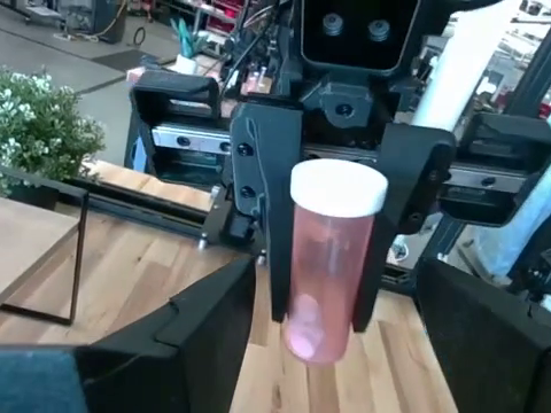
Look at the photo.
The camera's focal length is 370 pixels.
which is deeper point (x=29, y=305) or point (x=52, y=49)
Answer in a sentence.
Ranking point (x=29, y=305) and point (x=52, y=49) by depth, the farther comes out as point (x=52, y=49).
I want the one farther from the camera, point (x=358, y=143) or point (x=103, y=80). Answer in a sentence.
Depth comparison of point (x=358, y=143) and point (x=103, y=80): the farther is point (x=103, y=80).
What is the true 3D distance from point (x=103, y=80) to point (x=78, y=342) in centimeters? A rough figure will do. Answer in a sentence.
A string stretched from point (x=103, y=80) to point (x=78, y=342) would measure 399 cm.
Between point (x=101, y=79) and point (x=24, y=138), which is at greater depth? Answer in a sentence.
In terms of distance to the camera, between point (x=101, y=79) and point (x=24, y=138) the larger belongs to point (x=101, y=79).
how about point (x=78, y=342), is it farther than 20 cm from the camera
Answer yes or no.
yes
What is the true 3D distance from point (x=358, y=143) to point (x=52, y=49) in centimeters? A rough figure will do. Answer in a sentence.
Taking depth into account, point (x=358, y=143) and point (x=52, y=49) are 501 cm apart.
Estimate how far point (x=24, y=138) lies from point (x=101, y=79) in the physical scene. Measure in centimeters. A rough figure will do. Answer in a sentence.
Point (x=101, y=79) and point (x=24, y=138) sit about 385 cm from each other.
